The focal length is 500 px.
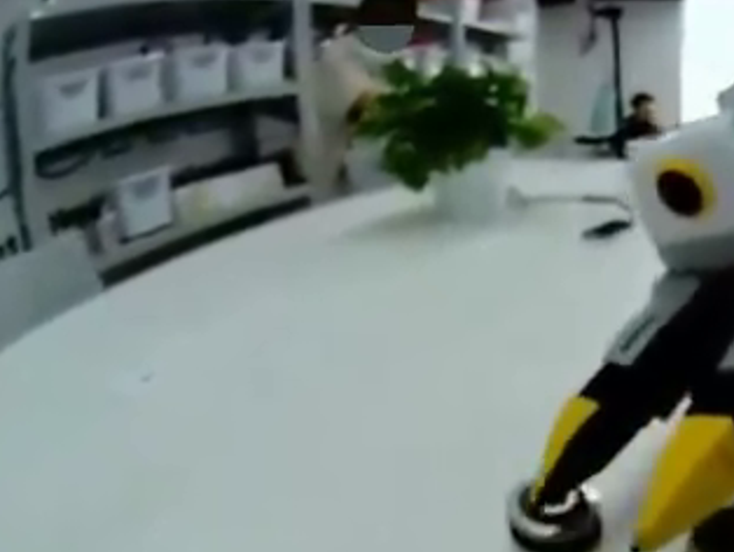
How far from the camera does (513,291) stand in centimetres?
50.3

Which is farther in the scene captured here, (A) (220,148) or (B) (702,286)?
(A) (220,148)

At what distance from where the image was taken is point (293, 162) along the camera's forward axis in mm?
2886

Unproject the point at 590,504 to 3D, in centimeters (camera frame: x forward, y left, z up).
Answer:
(18.3, -9.5, -9.9)

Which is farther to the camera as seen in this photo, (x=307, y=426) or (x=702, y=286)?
(x=307, y=426)

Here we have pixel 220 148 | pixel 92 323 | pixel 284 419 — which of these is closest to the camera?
pixel 284 419

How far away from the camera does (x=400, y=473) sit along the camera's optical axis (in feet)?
0.853

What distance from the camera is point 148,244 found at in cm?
213.4

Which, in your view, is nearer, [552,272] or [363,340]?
[363,340]

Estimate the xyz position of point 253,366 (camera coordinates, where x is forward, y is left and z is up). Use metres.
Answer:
(0.444, 0.106, -0.077)

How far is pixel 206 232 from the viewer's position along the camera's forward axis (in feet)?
8.313

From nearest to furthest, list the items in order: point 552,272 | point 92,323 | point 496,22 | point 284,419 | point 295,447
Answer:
1. point 295,447
2. point 284,419
3. point 552,272
4. point 92,323
5. point 496,22

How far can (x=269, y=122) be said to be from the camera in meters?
2.880

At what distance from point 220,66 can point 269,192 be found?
78.2 centimetres

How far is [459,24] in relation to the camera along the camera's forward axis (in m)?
3.367

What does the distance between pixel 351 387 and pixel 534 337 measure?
0.153 metres

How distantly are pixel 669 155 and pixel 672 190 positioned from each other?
0.051 feet

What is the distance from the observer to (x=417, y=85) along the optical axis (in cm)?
88.2

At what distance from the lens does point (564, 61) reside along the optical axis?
4462 millimetres

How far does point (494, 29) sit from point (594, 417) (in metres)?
4.142

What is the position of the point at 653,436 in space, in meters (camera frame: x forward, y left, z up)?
(0.237, -0.161, -0.089)

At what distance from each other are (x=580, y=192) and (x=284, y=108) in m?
2.223

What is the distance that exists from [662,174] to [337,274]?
52.2 cm
